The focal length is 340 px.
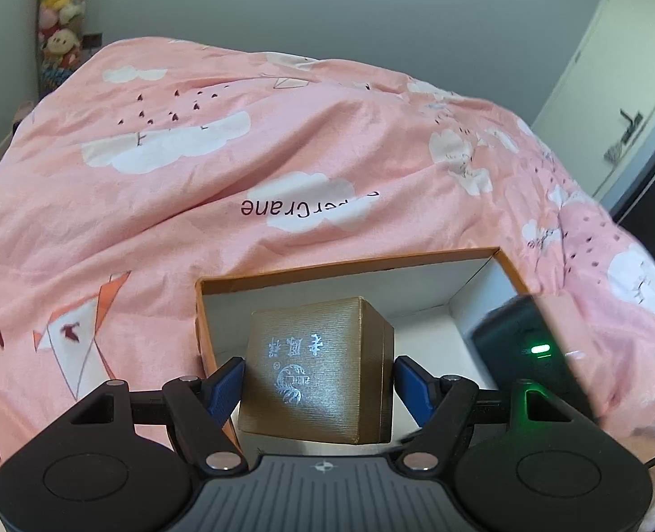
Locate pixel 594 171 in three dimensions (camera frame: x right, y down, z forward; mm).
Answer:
(1781, -659, 1642)

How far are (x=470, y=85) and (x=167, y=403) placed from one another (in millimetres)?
2409

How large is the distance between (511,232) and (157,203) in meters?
0.597

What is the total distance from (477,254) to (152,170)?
0.356m

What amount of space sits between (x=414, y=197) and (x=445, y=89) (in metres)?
1.915

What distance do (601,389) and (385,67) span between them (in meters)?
1.977

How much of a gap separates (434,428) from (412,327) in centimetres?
31.1

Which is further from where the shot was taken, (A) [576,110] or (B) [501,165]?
(A) [576,110]

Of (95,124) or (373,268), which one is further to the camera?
(95,124)

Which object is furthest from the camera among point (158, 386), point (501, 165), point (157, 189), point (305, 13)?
point (305, 13)

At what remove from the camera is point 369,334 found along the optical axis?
0.413 feet

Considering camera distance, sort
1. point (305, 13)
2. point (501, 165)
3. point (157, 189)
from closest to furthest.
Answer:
1. point (157, 189)
2. point (501, 165)
3. point (305, 13)

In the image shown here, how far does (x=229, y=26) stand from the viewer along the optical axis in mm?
1393

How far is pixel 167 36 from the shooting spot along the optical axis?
1338 millimetres

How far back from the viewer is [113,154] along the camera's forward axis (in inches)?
13.29

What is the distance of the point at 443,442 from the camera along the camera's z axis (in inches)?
2.49

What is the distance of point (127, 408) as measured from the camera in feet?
0.227

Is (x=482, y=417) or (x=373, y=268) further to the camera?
(x=373, y=268)

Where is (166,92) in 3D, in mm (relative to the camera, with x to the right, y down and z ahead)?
(-297, -328, 512)

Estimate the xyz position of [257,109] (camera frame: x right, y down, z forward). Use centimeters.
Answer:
(-9.9, -22.6, 43.9)

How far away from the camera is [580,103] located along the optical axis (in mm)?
1665

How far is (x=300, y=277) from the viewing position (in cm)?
23.6

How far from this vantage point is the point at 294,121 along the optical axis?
415mm
